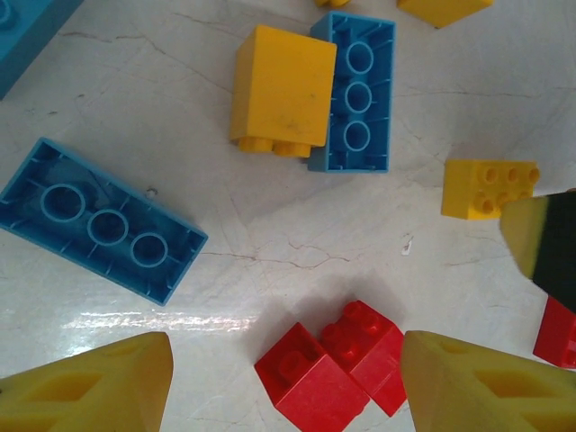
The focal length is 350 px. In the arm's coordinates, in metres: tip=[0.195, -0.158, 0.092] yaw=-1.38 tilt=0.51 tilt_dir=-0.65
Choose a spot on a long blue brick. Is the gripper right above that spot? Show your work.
Long blue brick: pixel (104, 220)
Spot straight below the gripper: (221, 275)
Gap right in the image ≈ -0.045 m
Gap up in the image ≈ 0.030 m
Image right, in the arm's axes = (cos(yaw), sin(yaw)) = (cos(-1.38), sin(-1.38)) = (0.190, -0.982)
Image up, in the arm's axes = (-sin(yaw), cos(yaw)) = (0.982, 0.190)
Move = gap right × image right + gap up × image up = -0.045 × (0.190, -0.982) + 0.030 × (0.982, 0.190) = (0.021, 0.050) m
Target = tip + move = (0.195, -0.158) + (0.021, 0.050) = (0.216, -0.108) m
Length of the move = √(0.021² + 0.050²) = 0.054 m
Lined up (within 0.02 m)? 0.054 ≥ 0.02, so no
